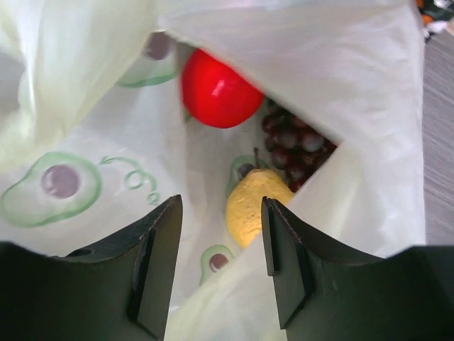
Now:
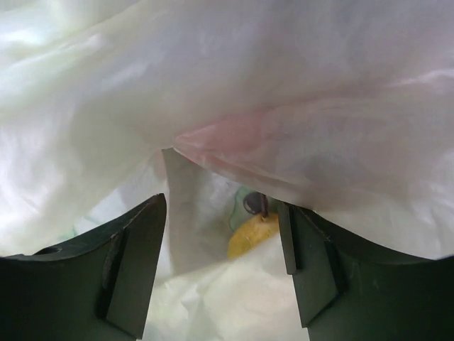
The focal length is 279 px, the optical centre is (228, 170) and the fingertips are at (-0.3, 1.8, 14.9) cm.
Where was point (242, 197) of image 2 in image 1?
[236, 168]
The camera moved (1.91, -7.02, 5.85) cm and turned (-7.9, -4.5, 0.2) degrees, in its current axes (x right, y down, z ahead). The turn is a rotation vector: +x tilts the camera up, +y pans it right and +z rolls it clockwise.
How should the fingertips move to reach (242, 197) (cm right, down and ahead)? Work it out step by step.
Same point in image 1: (236, 168)
Lens distortion: small
Corrected for the turn = (236, 168) rotated by (7.9, 4.5, -0.2) degrees = (258, 129)
Parallax in y = 129 - 197 = -68 px
Pixels from centre = 129 - 170 = -41 px
Depth = (focal length × move down - pixels from centre × move ahead) / parallax = (279 × (-7.02) - (-41) × 5.85) / (-68) = (-1958.58 - (-239.85)) / (-68) = -1718.73 / (-68) = 25.3 cm
Right of the camera = (x - centre x) × depth / focal length = (242 - 228) × 25.3 / 279 = 1.3 cm
Down from the camera = (y - centre y) × depth / focal length = (197 - 170) × 25.3 / 279 = 2.4 cm
From the fingertips = (right, down, depth) - fingertips = (1.3, 2.4, 25.3) - (-0.3, 1.8, 14.9) = (1.6, 0.6, 10.4) cm
Between the fingers? no
